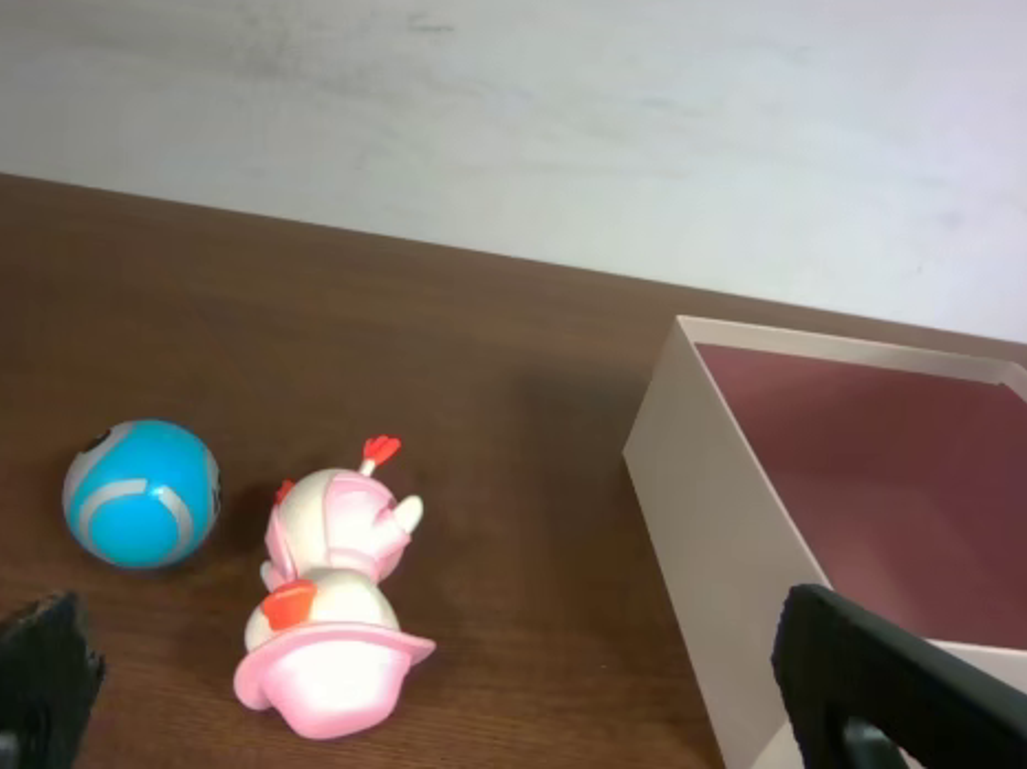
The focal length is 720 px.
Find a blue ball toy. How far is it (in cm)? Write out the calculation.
Location: (144, 474)
Edge pixels: (139, 421), (139, 567)
Apparent span = 567 - 421 = 146 px
Physical span ≈ 5.5 cm
Distance = focal length · physical span / apparent span = 720 · 5.5 / 146 = 27.1 cm
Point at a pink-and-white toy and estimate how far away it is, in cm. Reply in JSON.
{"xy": [331, 657], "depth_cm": 22.7}
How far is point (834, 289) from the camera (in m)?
0.63
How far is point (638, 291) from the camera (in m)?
0.61
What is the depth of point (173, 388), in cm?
40.1
